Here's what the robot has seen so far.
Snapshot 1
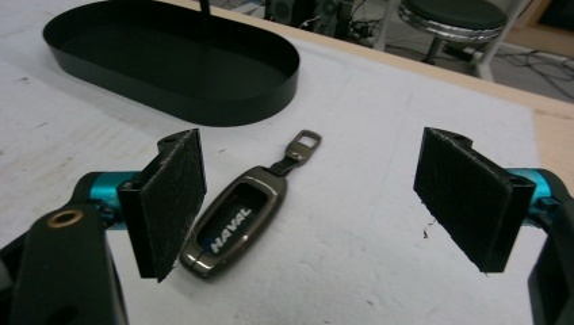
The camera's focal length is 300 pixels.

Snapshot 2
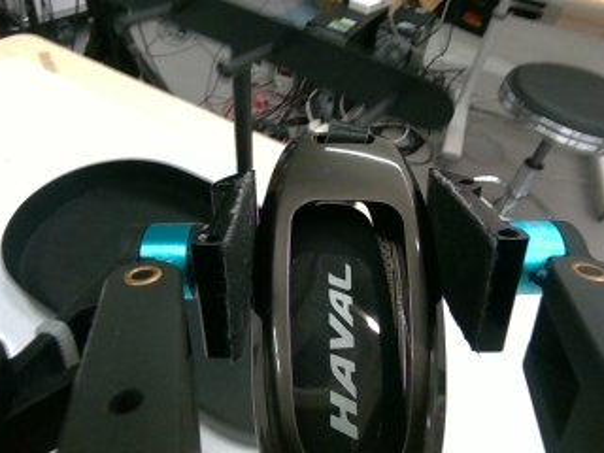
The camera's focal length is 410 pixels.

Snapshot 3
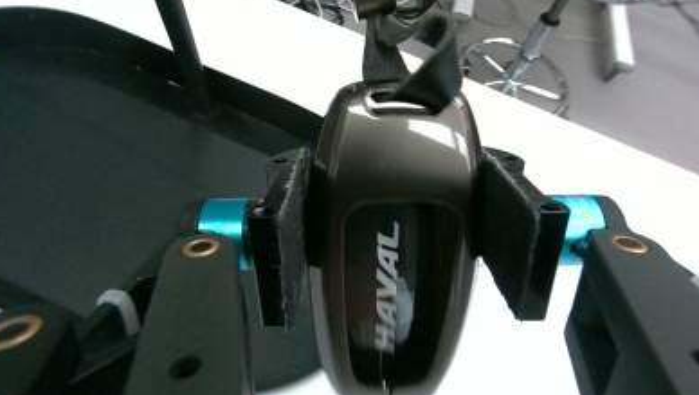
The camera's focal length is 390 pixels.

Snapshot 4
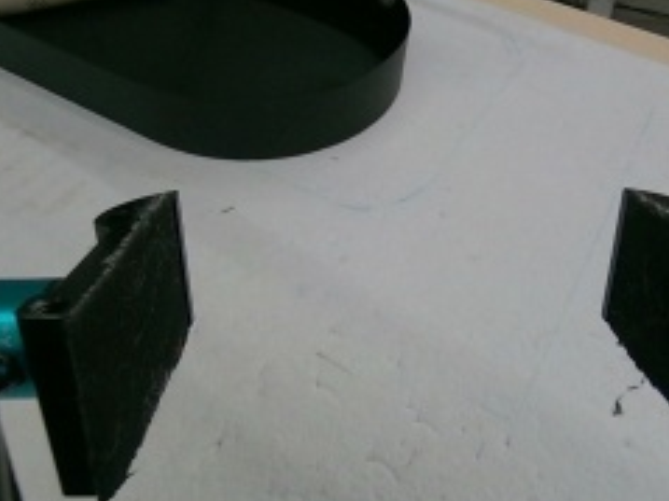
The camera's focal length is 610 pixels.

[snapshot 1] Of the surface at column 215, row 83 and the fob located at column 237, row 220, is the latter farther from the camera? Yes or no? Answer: No.
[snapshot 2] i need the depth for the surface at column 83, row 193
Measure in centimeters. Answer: 35.6 centimeters.
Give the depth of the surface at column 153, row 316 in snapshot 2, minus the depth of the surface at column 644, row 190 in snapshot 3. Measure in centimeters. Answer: -21.0 centimeters.
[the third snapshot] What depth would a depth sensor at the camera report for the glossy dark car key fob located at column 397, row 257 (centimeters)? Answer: 9.7 centimeters.
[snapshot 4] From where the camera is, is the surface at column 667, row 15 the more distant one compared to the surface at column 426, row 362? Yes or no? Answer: Yes.
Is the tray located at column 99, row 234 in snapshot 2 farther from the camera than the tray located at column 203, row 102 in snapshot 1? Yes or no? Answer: Yes.
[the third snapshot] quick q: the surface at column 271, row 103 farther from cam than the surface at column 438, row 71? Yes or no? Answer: Yes.
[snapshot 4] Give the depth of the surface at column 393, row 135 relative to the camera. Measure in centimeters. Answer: 28.3 centimeters.
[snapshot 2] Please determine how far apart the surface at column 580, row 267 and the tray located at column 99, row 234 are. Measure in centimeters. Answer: 34.0 centimeters.
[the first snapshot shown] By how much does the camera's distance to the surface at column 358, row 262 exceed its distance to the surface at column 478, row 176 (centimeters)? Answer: 10.9 centimeters.
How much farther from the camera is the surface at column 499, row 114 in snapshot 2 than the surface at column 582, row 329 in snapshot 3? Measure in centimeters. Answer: 172.7 centimeters.
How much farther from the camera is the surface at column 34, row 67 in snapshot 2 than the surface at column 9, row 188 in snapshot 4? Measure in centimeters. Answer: 25.3 centimeters.
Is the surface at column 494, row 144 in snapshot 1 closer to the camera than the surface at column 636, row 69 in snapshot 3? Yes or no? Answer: Yes.
